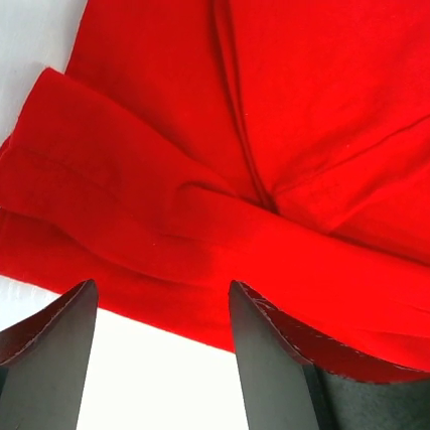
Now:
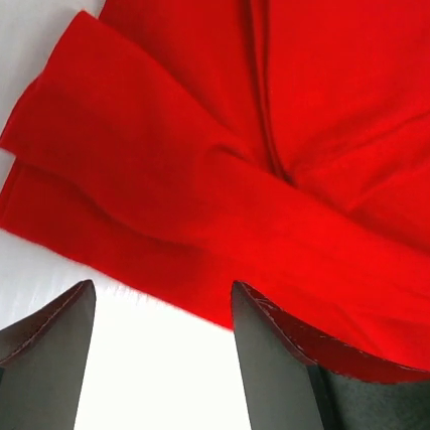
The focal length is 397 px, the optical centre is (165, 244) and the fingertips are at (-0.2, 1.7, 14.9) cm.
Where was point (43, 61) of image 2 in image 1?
[15, 119]
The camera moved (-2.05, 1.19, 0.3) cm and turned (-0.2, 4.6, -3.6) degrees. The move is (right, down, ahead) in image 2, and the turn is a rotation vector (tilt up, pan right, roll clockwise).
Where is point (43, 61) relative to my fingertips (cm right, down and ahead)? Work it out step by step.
In image 1: (15, 119)
Lens distortion: small
With the camera's turn undone = (15, 119) rotated by (0.2, -4.6, 3.6) degrees = (-14, 103)
Disparity in x = -14 - 43 = -57 px
Pixels from centre = -14 - 165 = -179 px
Depth = (focal length * move right - pixels from centre * move ahead) / disparity = (397 * (-2.05) - (-179) * 0.3) / (-57) = (-813.85 - (-53.7)) / (-57) = -760.15 / (-57) = 13.3 cm
Right of the camera = (x - centre x) * depth / focal length = (43 - 165) * 13.3 / 397 = -4.1 cm
Down from the camera = (y - centre y) * depth / focal length = (61 - 244) * 13.3 / 397 = -6.1 cm
From the fingertips = (right, down, depth) - fingertips = (-4.1, -6.1, 13.3) - (-0.2, 1.7, 14.9) = (-3.9, -7.8, -1.6) cm
Between the fingers? no
